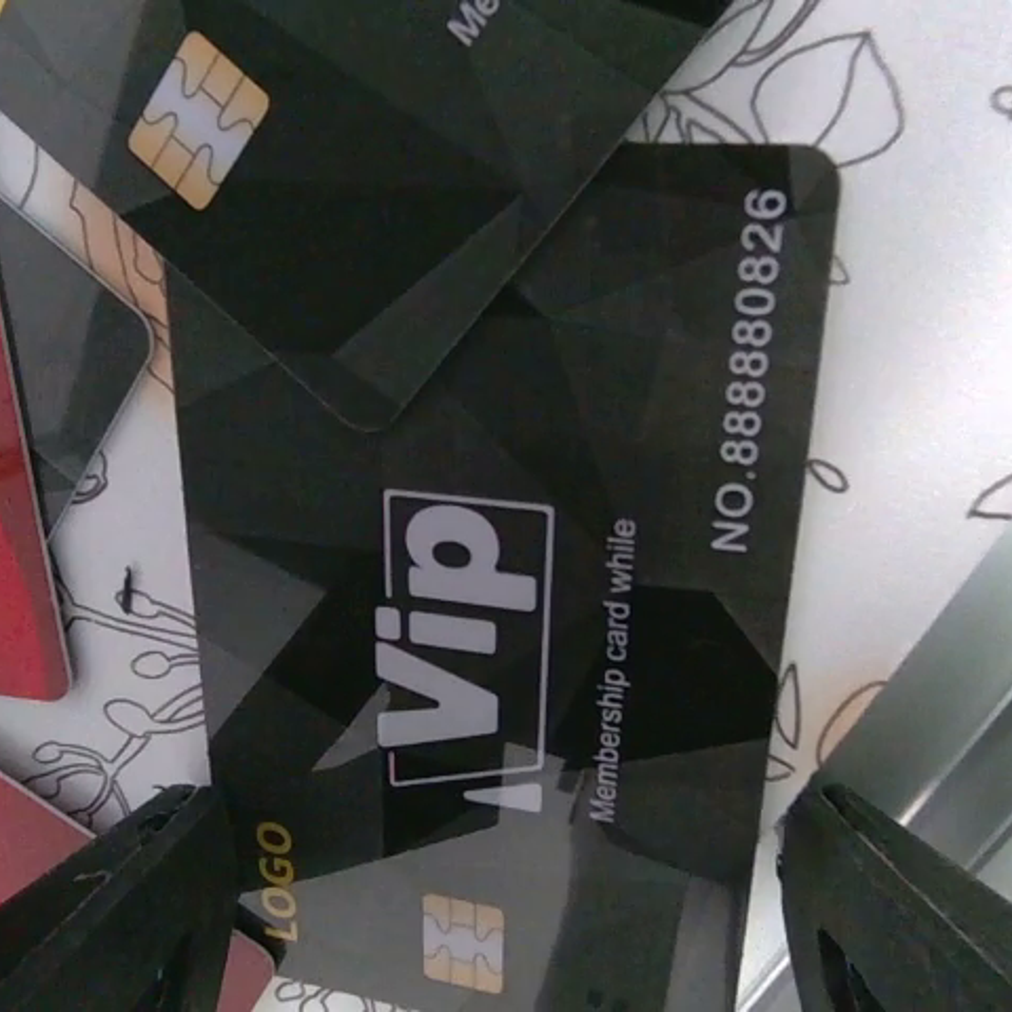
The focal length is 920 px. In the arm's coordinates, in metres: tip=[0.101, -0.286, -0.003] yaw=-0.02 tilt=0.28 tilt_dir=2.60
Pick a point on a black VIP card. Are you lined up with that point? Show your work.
Black VIP card: pixel (494, 574)
Going straight down, the gripper lands at: (512, 833)
Offset right in the image ≈ 0.000 m
Offset up in the image ≈ 0.032 m
Image right, in the arm's axes = (cos(yaw), sin(yaw)) = (cos(-0.02), sin(-0.02)) = (1.000, -0.020)
Image up, in the arm's axes = (-sin(yaw), cos(yaw)) = (0.020, 1.000)
Move = offset right × image right + offset up × image up = 0.000 × (1.000, -0.020) + 0.032 × (0.020, 1.000) = (0.001, 0.032) m
Target = tip + move = (0.101, -0.286) + (0.001, 0.032) = (0.102, -0.254) m
Length of the move = √(0.001² + 0.032²) = 0.032 m
Lined up (within 0.02 m)? 0.032 ≥ 0.02, so no
